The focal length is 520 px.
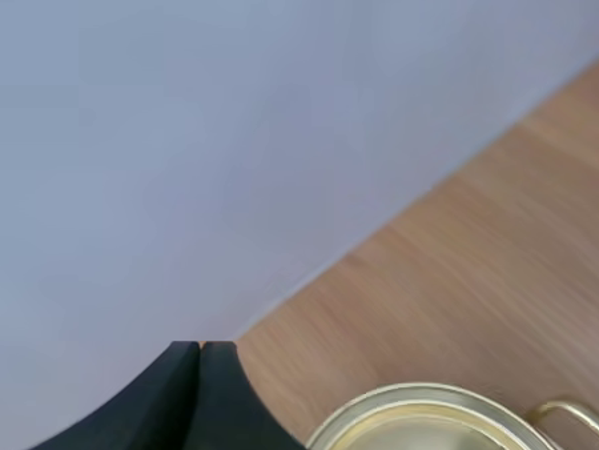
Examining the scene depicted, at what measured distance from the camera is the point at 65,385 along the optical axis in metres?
0.35

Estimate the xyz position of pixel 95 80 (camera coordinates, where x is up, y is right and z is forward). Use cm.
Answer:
(6.8, -9.6, 23.6)

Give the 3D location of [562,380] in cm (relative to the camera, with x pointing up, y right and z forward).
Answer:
(-9.0, 15.2, 31.3)

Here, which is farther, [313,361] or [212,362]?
[313,361]

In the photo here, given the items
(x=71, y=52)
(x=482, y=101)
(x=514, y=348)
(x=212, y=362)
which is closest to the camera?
(x=212, y=362)

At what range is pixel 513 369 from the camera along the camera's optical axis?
1.042 feet

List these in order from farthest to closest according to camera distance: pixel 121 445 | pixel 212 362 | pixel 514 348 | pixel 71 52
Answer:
pixel 514 348 > pixel 71 52 > pixel 212 362 > pixel 121 445

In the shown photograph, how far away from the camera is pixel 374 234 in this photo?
1.170 feet

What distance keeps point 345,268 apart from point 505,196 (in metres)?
0.12

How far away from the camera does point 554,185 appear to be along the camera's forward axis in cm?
35.6

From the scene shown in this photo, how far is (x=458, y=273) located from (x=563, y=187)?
92 millimetres

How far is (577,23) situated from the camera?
1.312 ft

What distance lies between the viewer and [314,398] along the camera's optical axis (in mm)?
323

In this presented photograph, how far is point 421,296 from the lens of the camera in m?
0.34

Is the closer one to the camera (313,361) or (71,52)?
(71,52)

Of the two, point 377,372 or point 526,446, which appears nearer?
point 526,446

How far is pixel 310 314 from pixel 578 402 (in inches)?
6.33

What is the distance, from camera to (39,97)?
223mm

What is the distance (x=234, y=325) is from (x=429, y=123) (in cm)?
19.9

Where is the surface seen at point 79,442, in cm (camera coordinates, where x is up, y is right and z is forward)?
(-3.1, -3.1, 7.1)

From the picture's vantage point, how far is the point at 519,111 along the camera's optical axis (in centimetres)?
37.9

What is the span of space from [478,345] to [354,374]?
77 millimetres

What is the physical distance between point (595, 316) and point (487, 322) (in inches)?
2.43
